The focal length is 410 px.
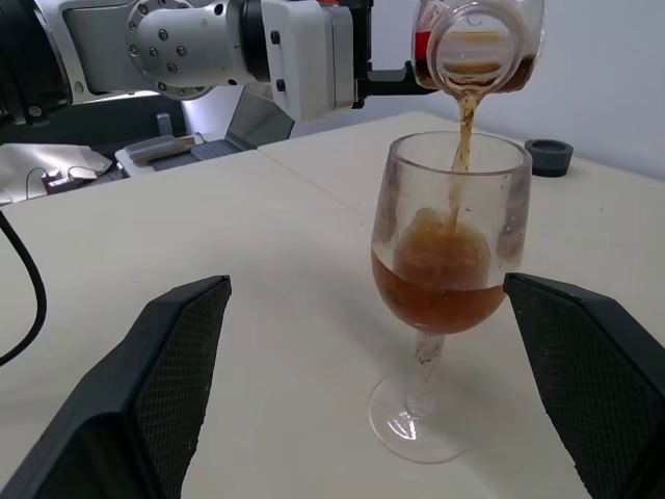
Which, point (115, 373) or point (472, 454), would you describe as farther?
point (472, 454)

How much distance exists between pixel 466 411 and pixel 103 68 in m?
0.30

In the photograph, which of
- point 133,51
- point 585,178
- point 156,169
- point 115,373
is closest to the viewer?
point 115,373

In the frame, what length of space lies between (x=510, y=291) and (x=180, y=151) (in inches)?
40.69

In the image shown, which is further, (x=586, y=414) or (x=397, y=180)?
(x=397, y=180)

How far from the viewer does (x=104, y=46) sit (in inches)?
8.60

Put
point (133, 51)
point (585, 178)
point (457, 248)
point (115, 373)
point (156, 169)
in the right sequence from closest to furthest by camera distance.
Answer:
point (115, 373) < point (457, 248) < point (133, 51) < point (585, 178) < point (156, 169)

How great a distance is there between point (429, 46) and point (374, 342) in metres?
0.23

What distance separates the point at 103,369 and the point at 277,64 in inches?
6.76

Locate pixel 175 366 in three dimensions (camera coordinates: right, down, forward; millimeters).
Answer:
(-25, 19, 69)

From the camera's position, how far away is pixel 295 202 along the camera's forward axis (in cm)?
54.5

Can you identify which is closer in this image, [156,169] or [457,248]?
[457,248]

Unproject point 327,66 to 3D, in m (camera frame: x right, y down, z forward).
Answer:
(0.001, -0.086, 0.186)

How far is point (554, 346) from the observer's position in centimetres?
8.2

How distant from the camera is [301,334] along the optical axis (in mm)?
337

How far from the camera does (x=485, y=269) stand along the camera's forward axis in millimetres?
168

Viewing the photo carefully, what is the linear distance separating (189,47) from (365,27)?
96mm

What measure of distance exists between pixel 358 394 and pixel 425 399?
4.5 centimetres

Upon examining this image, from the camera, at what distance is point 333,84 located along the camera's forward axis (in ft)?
0.63

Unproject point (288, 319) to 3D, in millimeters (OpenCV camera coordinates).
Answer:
(-33, 58, 351)

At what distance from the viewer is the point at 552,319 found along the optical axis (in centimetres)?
8.3

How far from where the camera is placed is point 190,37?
8.41 inches

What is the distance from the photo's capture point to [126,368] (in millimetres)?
61
